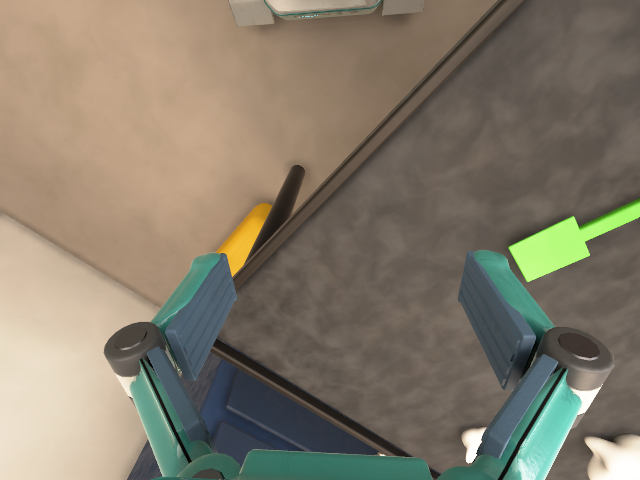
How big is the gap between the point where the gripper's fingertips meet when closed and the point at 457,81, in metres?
0.29

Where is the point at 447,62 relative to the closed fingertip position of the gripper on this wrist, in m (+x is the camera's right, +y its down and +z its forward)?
(0.112, -0.184, 0.168)

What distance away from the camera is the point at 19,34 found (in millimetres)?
1033

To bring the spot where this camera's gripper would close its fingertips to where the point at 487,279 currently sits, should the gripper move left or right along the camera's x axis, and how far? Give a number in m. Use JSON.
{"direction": "right", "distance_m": 0.047}

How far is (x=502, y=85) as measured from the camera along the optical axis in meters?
0.32

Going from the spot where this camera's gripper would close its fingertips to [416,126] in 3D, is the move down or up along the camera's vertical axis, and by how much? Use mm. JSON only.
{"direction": "up", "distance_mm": 140}

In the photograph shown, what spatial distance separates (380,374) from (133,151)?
46.64 inches

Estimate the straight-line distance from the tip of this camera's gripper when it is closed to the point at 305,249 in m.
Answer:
0.31

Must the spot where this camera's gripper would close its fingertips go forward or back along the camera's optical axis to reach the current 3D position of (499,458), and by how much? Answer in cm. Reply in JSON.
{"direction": "back", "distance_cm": 6.9}

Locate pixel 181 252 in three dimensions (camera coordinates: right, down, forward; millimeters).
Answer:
(-623, 56, 1430)

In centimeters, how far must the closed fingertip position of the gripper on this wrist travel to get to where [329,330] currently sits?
40.6

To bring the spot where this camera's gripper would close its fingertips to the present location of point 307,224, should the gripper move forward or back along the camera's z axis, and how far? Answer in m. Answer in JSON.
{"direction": "forward", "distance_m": 0.288}

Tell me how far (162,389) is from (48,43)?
1.45m

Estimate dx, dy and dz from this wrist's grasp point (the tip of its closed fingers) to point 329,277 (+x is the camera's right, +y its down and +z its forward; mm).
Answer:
(4, 40, 329)

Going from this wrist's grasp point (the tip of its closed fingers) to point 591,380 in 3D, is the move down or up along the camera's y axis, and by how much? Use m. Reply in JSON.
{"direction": "down", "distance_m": 0.019}

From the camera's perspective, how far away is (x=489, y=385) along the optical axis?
55.8cm

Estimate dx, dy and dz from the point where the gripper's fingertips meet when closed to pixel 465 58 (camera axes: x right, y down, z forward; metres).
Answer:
(0.128, -0.186, 0.165)

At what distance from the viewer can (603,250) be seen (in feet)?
1.34

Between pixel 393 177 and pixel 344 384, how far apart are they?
401 millimetres

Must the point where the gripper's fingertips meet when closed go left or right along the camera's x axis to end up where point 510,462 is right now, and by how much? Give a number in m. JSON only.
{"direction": "right", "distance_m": 0.029}
